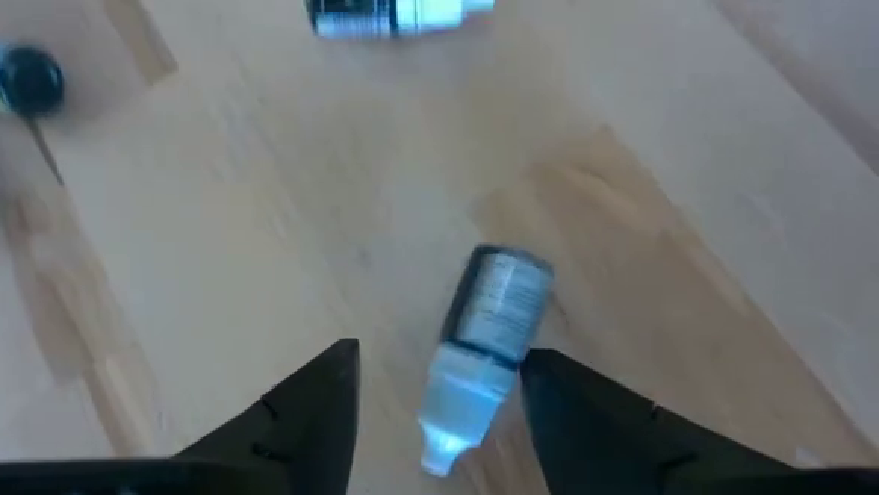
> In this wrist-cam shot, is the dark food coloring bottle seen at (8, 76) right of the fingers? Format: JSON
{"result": false}
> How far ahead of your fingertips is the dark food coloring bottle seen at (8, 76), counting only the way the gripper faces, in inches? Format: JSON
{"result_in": 1.6}
